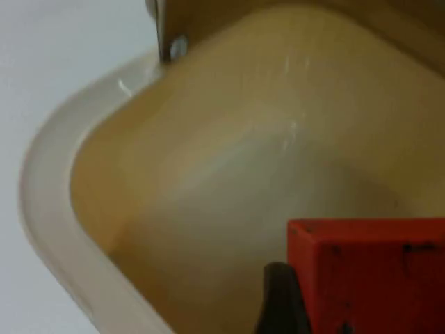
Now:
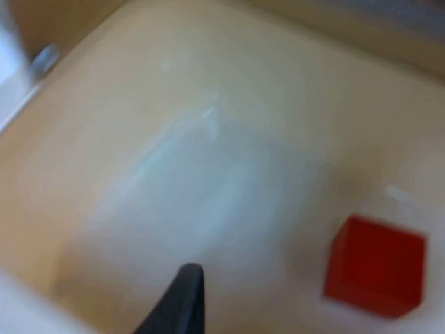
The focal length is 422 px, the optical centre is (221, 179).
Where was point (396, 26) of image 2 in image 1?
out of view
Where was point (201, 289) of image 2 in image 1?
on the gripper
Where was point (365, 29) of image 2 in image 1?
out of view
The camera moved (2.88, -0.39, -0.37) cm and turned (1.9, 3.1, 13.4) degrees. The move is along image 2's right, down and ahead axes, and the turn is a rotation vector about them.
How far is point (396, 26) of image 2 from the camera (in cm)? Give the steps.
In image 1: out of view, so can't triangulate
Depth by eye ≈ 43.5 cm
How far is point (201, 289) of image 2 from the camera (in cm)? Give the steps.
In image 1: it moves with the camera, so can't triangulate
Depth by eye ≈ 10.1 cm
